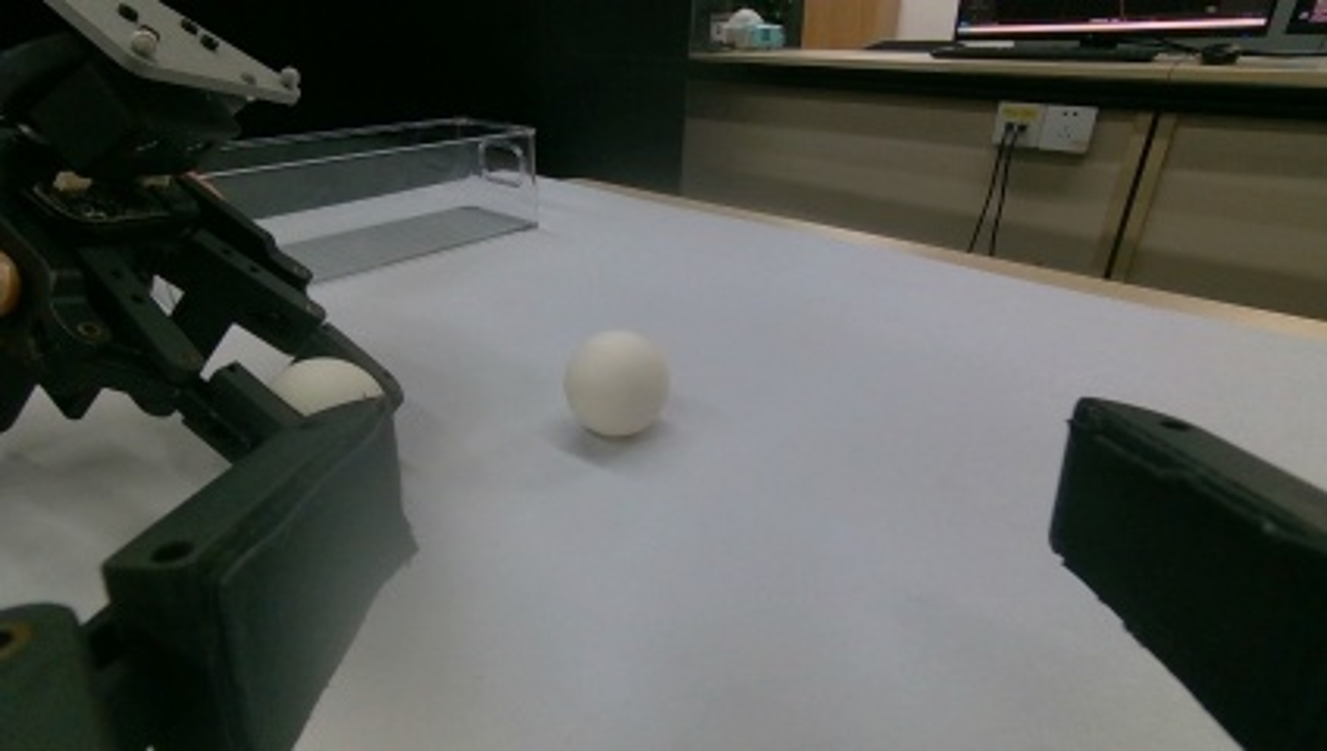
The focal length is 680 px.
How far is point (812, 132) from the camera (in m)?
1.66
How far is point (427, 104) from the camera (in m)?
0.94
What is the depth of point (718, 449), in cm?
25.4
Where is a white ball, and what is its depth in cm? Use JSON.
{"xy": [614, 383], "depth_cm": 24.0}
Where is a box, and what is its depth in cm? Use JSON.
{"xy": [370, 195], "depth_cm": 41.4}
